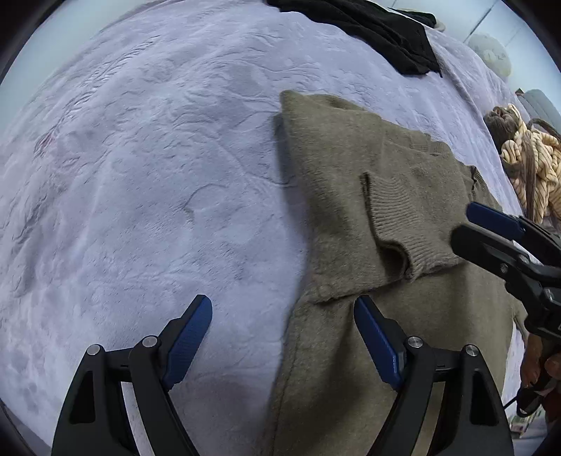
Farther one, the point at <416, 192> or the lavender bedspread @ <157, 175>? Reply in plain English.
Between the point at <416, 192> and the lavender bedspread @ <157, 175>, the greater distance from the camera belongs to the point at <416, 192>.
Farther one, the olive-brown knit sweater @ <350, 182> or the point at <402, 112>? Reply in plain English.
Between the olive-brown knit sweater @ <350, 182> and the point at <402, 112>, the greater distance from the camera belongs to the point at <402, 112>.
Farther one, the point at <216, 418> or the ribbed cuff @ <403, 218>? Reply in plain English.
Between the point at <216, 418> and the ribbed cuff @ <403, 218>, the greater distance from the camera belongs to the ribbed cuff @ <403, 218>.
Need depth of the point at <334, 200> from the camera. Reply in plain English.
The distance from the camera to the point at <334, 200> is 125 millimetres.
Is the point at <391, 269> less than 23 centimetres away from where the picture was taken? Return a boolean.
true
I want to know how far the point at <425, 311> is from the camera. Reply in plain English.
The camera sees the point at <425, 311> at a depth of 140 millimetres.
